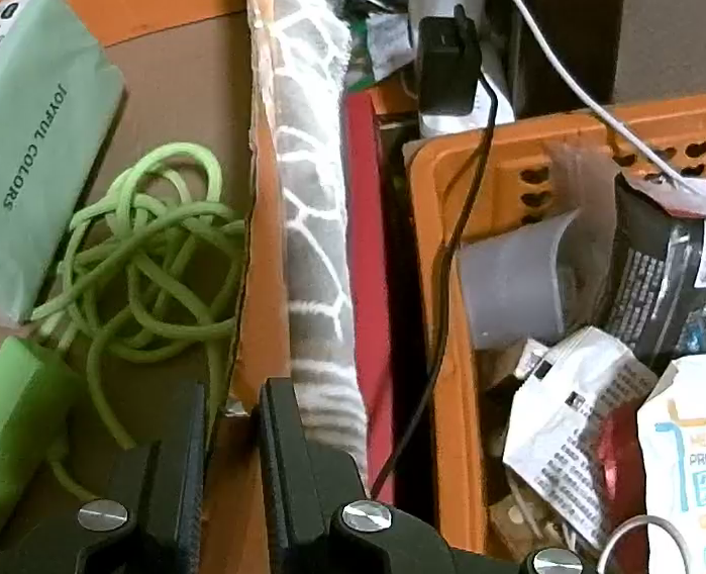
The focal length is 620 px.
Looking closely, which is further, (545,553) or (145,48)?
(145,48)

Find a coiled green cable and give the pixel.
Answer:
[154, 261]

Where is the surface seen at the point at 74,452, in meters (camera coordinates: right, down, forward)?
(-0.101, 0.064, 0.210)

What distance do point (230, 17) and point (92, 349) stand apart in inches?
7.49

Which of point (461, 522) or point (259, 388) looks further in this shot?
point (461, 522)

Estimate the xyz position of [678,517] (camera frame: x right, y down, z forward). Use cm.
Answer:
(13.1, 9.1, 21.0)

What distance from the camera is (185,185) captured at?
0.251 m

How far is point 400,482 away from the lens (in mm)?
319

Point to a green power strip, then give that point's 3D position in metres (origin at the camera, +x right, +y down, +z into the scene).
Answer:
(0,434), at (-0.116, 0.053, 0.182)

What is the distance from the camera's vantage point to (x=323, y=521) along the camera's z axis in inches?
3.36

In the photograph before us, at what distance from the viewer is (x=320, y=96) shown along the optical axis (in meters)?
0.290

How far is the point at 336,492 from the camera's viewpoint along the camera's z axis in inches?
3.62

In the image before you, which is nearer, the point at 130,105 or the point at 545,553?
the point at 545,553

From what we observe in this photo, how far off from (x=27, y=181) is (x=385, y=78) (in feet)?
1.220

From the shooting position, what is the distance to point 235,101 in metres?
0.274

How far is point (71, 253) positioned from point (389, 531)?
203mm

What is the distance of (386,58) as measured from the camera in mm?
516

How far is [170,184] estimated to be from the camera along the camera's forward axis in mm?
259

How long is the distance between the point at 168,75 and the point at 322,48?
0.269ft
